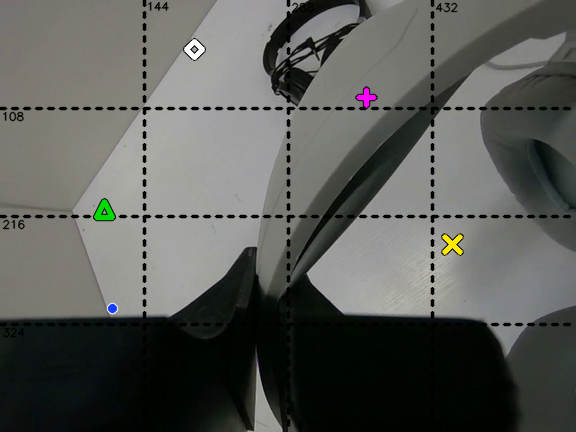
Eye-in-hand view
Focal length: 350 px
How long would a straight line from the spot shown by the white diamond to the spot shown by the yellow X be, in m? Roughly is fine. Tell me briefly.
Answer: About 0.54 metres apart.
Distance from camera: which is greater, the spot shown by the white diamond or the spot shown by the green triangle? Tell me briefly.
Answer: The farther one is the spot shown by the green triangle.
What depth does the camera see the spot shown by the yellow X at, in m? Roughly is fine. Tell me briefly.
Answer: Looks like 0.37 metres.
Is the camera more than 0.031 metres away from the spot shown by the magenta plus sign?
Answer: yep
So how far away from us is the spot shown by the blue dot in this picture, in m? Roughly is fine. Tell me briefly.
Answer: It's roughly 0.67 metres from the lens.
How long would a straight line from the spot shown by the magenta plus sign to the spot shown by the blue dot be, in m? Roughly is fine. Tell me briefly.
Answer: Roughly 0.72 metres in a straight line.
